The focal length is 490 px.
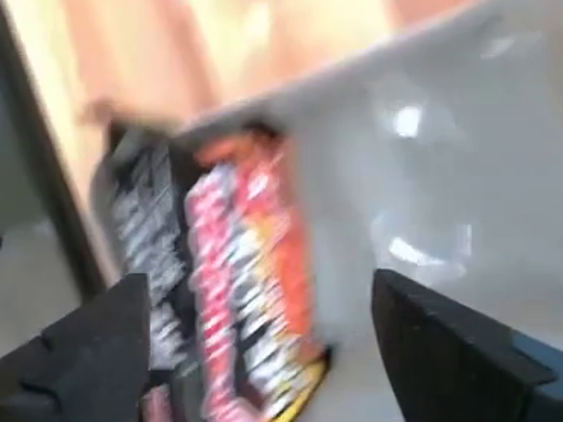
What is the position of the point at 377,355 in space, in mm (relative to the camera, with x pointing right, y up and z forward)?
(43, -67, 234)

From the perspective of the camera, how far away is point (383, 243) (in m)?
0.26

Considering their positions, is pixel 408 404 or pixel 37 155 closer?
pixel 408 404

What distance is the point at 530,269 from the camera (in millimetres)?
250

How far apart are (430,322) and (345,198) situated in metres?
0.17

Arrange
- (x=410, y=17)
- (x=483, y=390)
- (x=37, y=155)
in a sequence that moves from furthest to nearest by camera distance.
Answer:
(x=37, y=155) > (x=410, y=17) > (x=483, y=390)

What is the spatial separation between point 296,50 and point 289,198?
0.246ft

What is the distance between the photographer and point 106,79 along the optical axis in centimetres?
25.6

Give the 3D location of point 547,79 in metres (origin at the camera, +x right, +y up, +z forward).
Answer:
(0.118, 0.059, 0.235)

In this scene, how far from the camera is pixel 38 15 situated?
0.25 meters

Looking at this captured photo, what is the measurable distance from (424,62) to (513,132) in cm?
5.2

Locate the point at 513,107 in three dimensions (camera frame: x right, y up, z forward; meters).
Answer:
(0.105, 0.048, 0.238)

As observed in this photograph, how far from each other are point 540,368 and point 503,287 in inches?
7.79

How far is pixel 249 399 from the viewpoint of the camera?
17.9 cm

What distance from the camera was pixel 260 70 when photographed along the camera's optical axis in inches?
9.75

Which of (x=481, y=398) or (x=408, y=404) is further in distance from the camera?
(x=408, y=404)

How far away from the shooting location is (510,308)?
9.94 inches

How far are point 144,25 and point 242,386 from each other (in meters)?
0.18

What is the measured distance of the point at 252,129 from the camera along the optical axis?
20.3 centimetres

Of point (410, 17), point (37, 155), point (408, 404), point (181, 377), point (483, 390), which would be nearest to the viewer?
point (483, 390)

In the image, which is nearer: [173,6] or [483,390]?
[483,390]

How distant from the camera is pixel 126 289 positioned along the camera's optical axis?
9.0 cm
